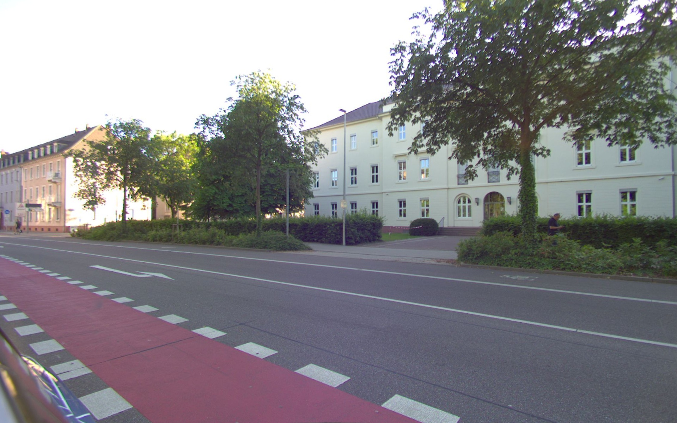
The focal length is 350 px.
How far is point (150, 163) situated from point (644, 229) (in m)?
32.8

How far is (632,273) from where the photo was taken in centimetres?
954

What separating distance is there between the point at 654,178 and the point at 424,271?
959 inches

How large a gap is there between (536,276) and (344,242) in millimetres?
13787

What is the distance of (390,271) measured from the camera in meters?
10.6

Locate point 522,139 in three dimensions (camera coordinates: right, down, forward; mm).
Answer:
(7616, -2776, 14164)

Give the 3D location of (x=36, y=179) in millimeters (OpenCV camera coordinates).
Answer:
(-48410, -4956, 57408)

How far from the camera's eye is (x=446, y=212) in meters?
34.3

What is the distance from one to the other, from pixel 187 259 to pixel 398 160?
2799cm

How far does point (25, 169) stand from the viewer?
6078 cm

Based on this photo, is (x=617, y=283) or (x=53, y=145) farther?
(x=53, y=145)

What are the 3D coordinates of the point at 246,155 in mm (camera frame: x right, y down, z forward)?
(-5032, -3097, 20377)

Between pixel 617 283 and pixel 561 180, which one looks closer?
pixel 617 283

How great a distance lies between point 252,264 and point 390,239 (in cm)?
1782

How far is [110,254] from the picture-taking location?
16.2 meters

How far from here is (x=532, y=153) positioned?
11.7m

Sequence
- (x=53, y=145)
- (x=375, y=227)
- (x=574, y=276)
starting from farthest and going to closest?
(x=53, y=145) > (x=375, y=227) > (x=574, y=276)

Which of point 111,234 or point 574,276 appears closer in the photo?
point 574,276

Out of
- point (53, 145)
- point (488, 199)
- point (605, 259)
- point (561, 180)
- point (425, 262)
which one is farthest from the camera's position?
point (53, 145)

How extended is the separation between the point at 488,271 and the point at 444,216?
80.0 feet

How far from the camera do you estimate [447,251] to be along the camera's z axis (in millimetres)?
18769

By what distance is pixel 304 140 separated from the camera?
804 inches

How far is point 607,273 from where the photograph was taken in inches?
383
